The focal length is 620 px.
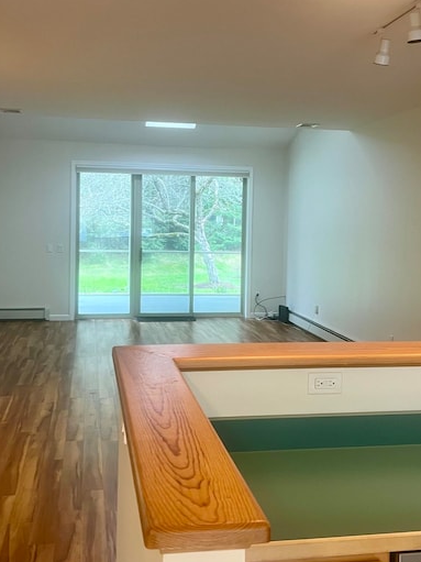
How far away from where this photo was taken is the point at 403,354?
1.67m

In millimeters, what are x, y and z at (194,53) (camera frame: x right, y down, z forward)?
(-92, -1268, 3418)

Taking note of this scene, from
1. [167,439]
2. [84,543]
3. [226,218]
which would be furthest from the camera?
[226,218]

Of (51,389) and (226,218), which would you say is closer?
(51,389)

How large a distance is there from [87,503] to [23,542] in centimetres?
43

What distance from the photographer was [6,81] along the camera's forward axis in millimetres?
4388

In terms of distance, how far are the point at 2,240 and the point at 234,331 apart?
3.27m

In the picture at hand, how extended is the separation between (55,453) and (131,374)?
2.50 m

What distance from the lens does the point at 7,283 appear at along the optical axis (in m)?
8.36

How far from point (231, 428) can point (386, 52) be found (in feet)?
6.97

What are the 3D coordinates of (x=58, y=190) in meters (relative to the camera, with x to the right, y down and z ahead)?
(-2.02, -1.21, 8.38)

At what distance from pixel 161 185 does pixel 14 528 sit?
6.35 metres

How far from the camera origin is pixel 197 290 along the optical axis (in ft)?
29.5

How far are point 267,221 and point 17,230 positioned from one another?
345 centimetres

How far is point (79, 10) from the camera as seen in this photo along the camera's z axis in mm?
2750

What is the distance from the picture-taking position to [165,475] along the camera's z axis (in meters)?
0.92

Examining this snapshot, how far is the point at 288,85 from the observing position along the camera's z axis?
164 inches

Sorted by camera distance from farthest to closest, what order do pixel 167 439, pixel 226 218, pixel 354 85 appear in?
pixel 226 218 → pixel 354 85 → pixel 167 439

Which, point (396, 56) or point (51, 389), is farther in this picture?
point (51, 389)

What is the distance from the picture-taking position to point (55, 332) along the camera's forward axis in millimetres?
7685

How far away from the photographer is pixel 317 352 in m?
1.70

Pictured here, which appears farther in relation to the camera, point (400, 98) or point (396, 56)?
point (400, 98)

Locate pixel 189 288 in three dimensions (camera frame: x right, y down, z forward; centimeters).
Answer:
(-29, 10, 896)
